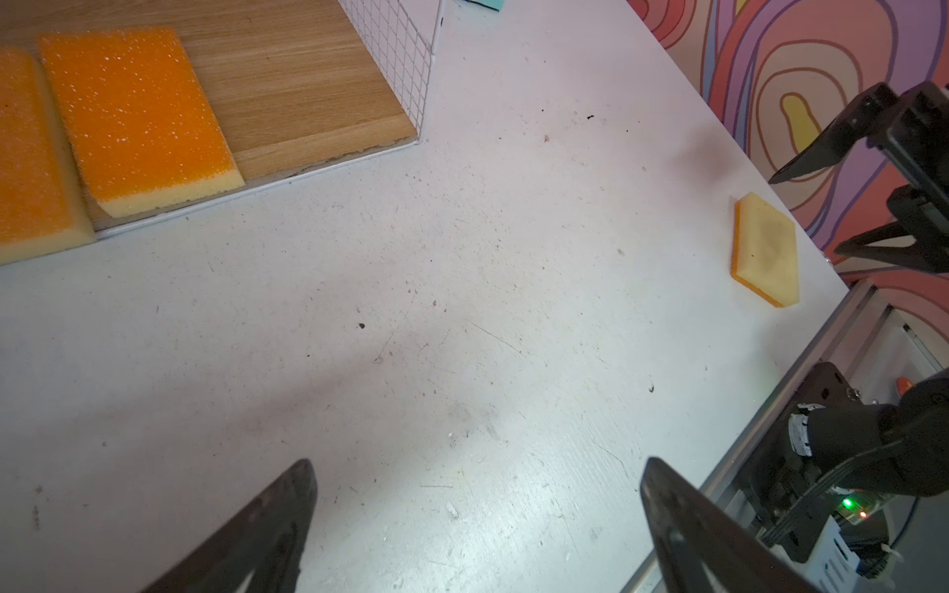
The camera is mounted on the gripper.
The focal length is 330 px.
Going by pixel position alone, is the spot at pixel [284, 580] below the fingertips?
yes
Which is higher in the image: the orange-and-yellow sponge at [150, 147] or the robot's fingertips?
the orange-and-yellow sponge at [150, 147]
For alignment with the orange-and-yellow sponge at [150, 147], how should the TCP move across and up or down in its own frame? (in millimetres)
192 millimetres to the left, then 71 millimetres up
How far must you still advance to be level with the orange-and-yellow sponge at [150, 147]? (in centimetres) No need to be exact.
roughly 15 centimetres
